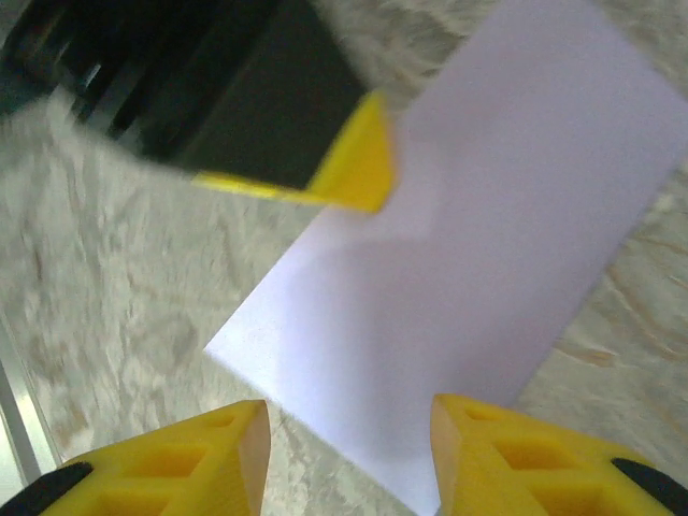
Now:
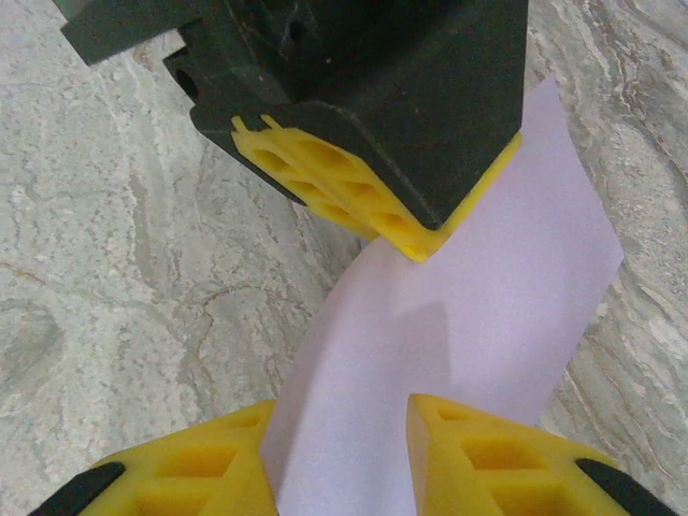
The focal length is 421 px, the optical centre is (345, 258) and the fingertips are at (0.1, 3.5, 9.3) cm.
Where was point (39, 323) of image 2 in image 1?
[185, 326]
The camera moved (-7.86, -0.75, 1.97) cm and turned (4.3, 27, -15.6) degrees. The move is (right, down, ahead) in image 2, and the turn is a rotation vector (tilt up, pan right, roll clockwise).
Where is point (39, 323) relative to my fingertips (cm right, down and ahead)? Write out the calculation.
In image 1: (185, 326)
Lens distortion: small
Without the rotation = (185, 326) rotated by (-4.3, -27, 15.6) degrees = (-149, 294)
Shift in x = -149 − 39 = -188 px
Pixels from centre = -149 − 345 = -494 px
Depth = (focal length × move right − pixels from centre × move ahead) ÷ shift = (421 × (-7.86) − (-494) × 1.97) ÷ (-188) = (-3309.06 − (-973.18)) ÷ (-188) = -2335.88 ÷ (-188) = 12.4 cm
Right of the camera = (x − centre x) × depth ÷ focal length = (39 − 345) × 12.4 ÷ 421 = -9.0 cm
Down from the camera = (y − centre y) × depth ÷ focal length = (323 − 258) × 12.4 ÷ 421 = 1.9 cm
From the fingertips = (right, down, depth) − fingertips = (-9.0, 1.9, 12.4) − (0.1, 3.5, 9.3) = (-9.1, -1.6, 3.1) cm
Between the fingers? no
